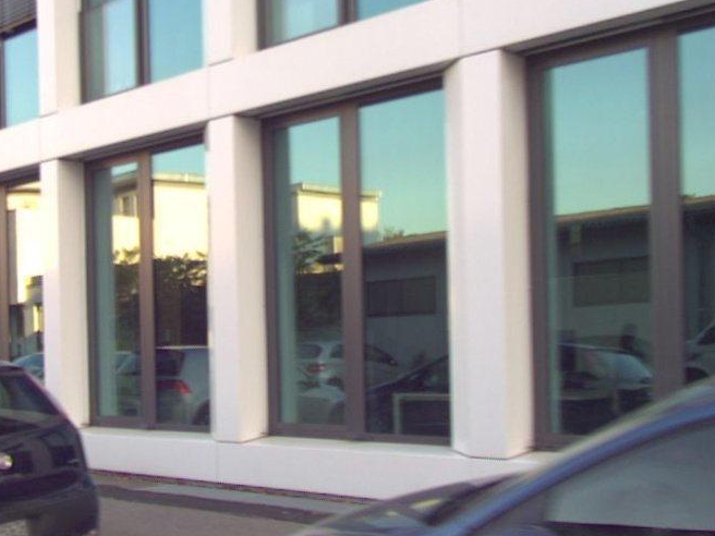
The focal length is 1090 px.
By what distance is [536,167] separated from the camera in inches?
332

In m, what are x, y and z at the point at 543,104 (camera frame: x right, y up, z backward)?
(1.32, 1.15, -8.39)

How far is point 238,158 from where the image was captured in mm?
9861

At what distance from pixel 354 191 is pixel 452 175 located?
113 centimetres

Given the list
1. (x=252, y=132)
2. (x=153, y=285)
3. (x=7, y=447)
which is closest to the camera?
(x=7, y=447)

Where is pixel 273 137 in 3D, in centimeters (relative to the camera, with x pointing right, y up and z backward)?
(-80, 116, -1012)

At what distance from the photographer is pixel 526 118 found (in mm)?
8306

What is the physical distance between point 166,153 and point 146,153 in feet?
0.70

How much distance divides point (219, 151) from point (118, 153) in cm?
194

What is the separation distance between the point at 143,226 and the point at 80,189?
1.07 meters

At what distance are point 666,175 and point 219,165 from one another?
3.93 m

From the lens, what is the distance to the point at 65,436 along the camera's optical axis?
6.09 metres

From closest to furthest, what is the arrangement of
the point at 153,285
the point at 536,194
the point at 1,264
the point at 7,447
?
the point at 7,447, the point at 536,194, the point at 153,285, the point at 1,264

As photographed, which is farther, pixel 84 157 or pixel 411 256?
pixel 411 256

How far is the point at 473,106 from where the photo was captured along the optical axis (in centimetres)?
829

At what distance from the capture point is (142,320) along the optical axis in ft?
36.2

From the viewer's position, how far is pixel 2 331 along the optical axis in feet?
41.8

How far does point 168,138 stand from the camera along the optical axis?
1084cm

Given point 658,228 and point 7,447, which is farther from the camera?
point 658,228

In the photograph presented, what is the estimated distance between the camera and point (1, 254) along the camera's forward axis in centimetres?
1269

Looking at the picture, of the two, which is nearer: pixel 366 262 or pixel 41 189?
pixel 366 262

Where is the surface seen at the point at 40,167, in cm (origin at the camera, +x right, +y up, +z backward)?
(-346, 109, -1165)

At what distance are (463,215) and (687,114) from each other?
5.37 feet
